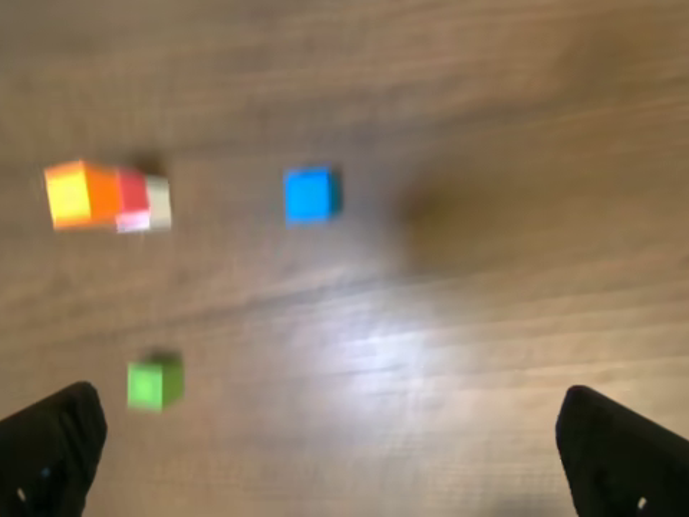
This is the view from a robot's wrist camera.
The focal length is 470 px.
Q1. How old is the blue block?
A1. I can't tell its age from the photo.

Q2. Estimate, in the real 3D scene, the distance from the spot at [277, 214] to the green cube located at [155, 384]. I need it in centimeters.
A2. The spot at [277, 214] and the green cube located at [155, 384] sit about 13.6 cm from each other.

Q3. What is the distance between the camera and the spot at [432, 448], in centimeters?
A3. Seen from the camera, the spot at [432, 448] lies at a depth of 29.3 cm.

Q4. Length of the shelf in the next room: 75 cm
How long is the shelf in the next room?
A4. 75 cm

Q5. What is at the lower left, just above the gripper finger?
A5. A small green cube

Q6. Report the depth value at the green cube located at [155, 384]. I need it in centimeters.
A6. The green cube located at [155, 384] appears at a camera distance of 30.1 cm.

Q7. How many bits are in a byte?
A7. Eight

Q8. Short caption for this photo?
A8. Colourful blocks on a wooden surface

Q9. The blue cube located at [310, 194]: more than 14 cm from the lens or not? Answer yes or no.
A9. Yes.

